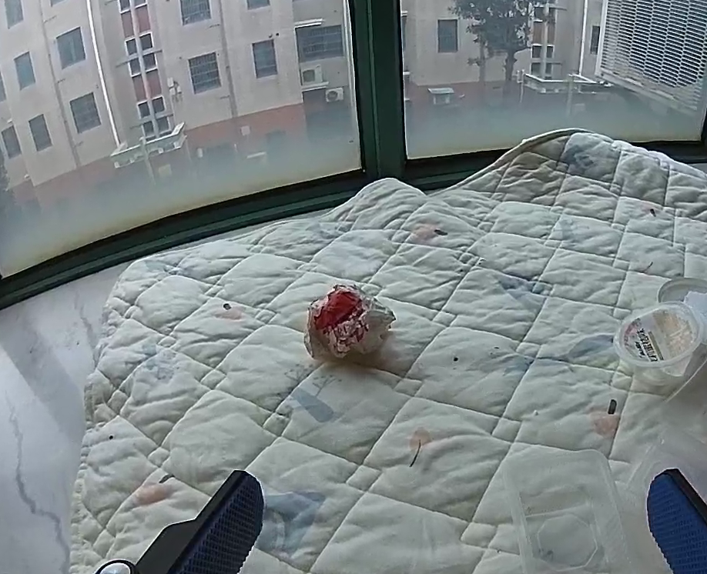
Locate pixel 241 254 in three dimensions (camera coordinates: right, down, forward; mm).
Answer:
(-122, -37, 504)

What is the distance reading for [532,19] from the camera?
0.53 metres

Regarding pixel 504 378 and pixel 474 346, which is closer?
pixel 504 378

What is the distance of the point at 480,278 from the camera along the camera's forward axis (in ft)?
1.36

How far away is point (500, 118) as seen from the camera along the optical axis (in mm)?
610

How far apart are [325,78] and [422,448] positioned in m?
0.45

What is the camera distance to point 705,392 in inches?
10.62

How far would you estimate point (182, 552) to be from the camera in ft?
0.26

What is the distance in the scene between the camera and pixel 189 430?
320mm

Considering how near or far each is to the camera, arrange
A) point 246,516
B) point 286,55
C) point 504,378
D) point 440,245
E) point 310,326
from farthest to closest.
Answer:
point 286,55 > point 440,245 > point 310,326 > point 504,378 > point 246,516

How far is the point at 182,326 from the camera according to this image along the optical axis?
1.374 ft

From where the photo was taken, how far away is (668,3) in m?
0.52

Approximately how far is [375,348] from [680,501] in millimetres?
286

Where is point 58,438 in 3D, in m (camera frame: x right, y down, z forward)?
(-0.270, 0.121, 0.348)

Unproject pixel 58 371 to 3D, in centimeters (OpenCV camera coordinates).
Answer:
(-31.1, 7.4, 41.9)

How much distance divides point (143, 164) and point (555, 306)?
0.51 meters

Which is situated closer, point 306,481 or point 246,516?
point 246,516

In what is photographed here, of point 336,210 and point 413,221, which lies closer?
point 413,221

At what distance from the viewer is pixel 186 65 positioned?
1.650 ft

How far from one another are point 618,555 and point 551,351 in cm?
16.8

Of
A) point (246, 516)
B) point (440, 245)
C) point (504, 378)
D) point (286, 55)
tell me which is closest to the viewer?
point (246, 516)

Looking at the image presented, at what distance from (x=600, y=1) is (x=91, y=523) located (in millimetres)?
812

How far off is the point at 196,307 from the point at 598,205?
455mm
